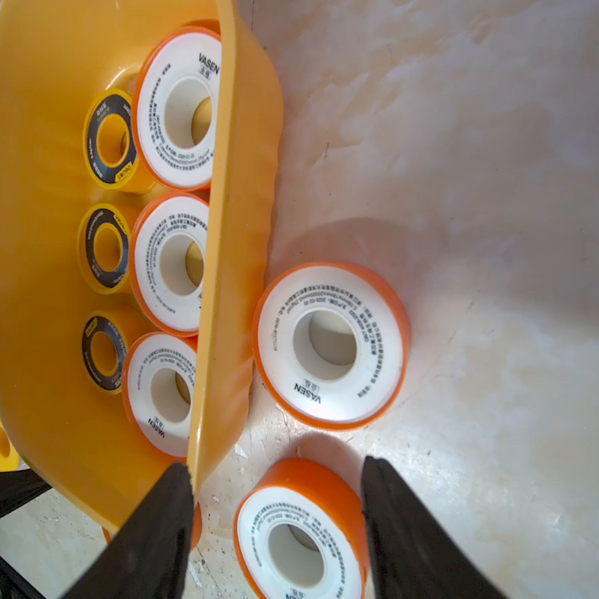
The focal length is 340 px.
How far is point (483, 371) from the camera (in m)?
0.145
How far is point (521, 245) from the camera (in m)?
0.135
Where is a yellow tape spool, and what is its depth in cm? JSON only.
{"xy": [110, 150], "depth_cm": 21.7}
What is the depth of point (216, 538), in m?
0.229
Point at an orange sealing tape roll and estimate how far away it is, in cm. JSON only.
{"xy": [170, 231], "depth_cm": 18.8}
